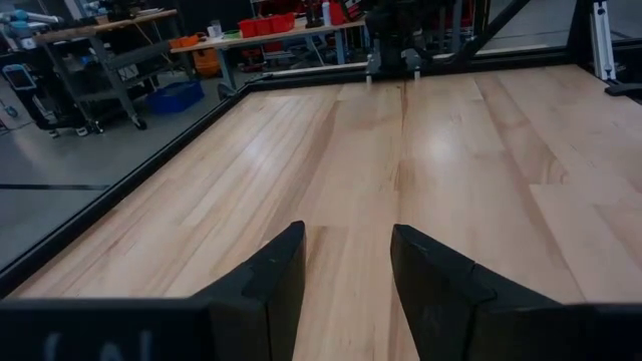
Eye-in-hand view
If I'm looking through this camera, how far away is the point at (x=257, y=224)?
Maybe 37.0 centimetres.
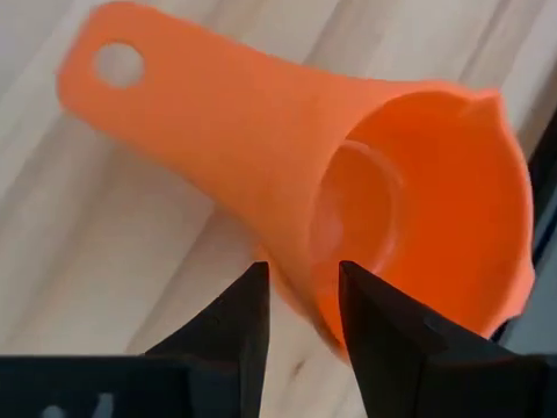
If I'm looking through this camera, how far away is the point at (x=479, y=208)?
Maybe 12.9 centimetres.
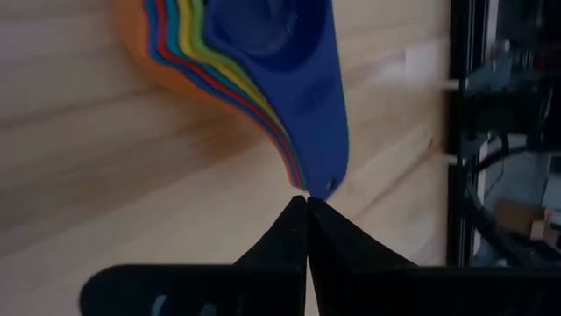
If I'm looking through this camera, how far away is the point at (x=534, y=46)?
Maybe 265.3 centimetres.
